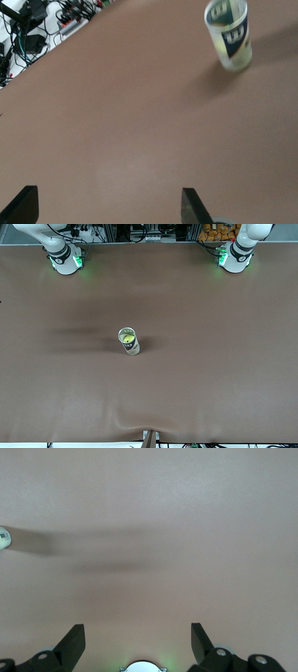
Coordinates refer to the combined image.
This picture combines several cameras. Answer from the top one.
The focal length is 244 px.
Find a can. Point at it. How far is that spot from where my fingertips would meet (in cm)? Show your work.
Where the fingertips would meet: at (109, 201), depth ≈ 16.4 cm
Can: at (228, 30), depth ≈ 44.9 cm
Ahead = object depth - fingertip depth = 44.9 - 16.4 = 28.5 cm
Right of the fingertips ≈ 20.2 cm
Down from the fingertips ≈ -20.8 cm
Distance = √(ahead² + right² + down²) = √(28.5² + 20.2² + (-20.8)²) = 40.7 cm
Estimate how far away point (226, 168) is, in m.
0.58
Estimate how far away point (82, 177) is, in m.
0.80
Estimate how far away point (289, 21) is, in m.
0.59
